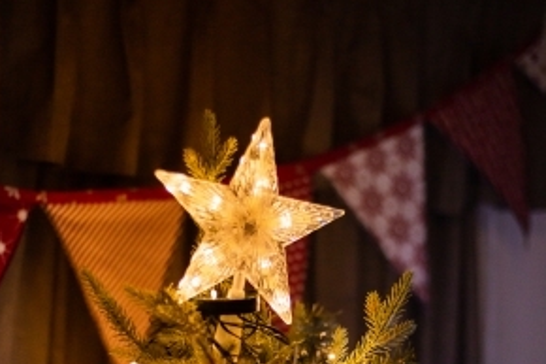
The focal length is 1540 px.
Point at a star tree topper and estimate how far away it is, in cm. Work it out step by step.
Position in the image: (245, 225)
Endpoints: (262, 119), (287, 323)
Apparent span = √((287 − 262)² + (323 − 119)²) = 206 px
True span ≈ 19.7 cm
Depth = focal length × true span / apparent span = 1540 × 19.7 / 206 = 147.3 cm
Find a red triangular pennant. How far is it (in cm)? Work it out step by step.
Position in the image: (388, 197)
Endpoints: (371, 140), (422, 298)
Apparent span = √((422 − 371)² + (298 − 140)²) = 166 px
True span ≈ 20.2 cm
Depth = focal length × true span / apparent span = 1540 × 20.2 / 166 = 187.4 cm
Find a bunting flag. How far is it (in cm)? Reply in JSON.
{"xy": [117, 244], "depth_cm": 174.0}
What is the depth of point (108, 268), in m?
1.739
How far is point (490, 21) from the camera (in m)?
2.030
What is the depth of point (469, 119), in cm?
194.8
